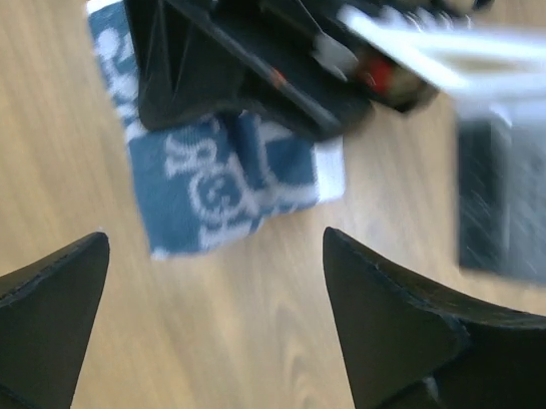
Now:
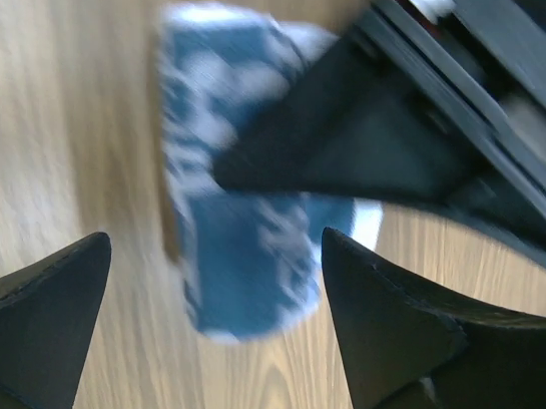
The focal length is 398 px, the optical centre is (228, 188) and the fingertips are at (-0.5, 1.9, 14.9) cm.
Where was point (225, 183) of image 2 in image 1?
[148, 124]
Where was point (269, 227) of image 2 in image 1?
[178, 157]
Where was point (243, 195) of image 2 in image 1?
[161, 130]
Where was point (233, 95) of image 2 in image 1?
[126, 53]
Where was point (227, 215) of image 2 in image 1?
[153, 148]
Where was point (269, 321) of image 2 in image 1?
[192, 240]
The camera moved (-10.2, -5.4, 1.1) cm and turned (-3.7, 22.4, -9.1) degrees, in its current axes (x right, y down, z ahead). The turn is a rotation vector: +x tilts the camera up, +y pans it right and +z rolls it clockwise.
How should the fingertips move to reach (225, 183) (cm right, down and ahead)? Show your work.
Match in image 1: (148, 124)
Lens distortion: small
Without the rotation = (148, 124) rotated by (3.7, -22.4, 9.1) degrees = (-23, 55)
Disparity in x = -23 - 225 = -248 px
Pixels from centre = -23 - 228 = -251 px
Depth = (focal length * move right - pixels from centre * move ahead) / disparity = (398 * (-10.2) - (-251) * 1.1) / (-248) = (-4059.6 - (-276.1)) / (-248) = -3783.5 / (-248) = 15.3 cm
Right of the camera = (x - centre x) * depth / focal length = (225 - 228) * 15.3 / 398 = -0.1 cm
Down from the camera = (y - centre y) * depth / focal length = (183 - 188) * 15.3 / 398 = -0.2 cm
Offset = (right, down, depth) - fingertips = (-0.1, -0.2, 15.3) - (-0.5, 1.9, 14.9) = (0.4, -2.1, 0.4) cm
Between the fingers? no
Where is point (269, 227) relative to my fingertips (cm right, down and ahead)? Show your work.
Match in image 1: (178, 157)
Lens distortion: small
Without the rotation = (178, 157) rotated by (3.7, -22.4, 9.1) degrees = (11, 102)
Disparity in x = 11 - 269 = -258 px
Pixels from centre = 11 - 228 = -217 px
Depth = (focal length * move right - pixels from centre * move ahead) / disparity = (398 * (-10.2) - (-217) * 1.1) / (-258) = (-4059.6 - (-238.7)) / (-258) = -3820.9 / (-258) = 14.8 cm
Right of the camera = (x - centre x) * depth / focal length = (269 - 228) * 14.8 / 398 = 1.5 cm
Down from the camera = (y - centre y) * depth / focal length = (227 - 188) * 14.8 / 398 = 1.5 cm
Offset = (right, down, depth) - fingertips = (1.5, 1.5, 14.8) - (-0.5, 1.9, 14.9) = (2.0, -0.4, -0.1) cm
Between the fingers? maybe
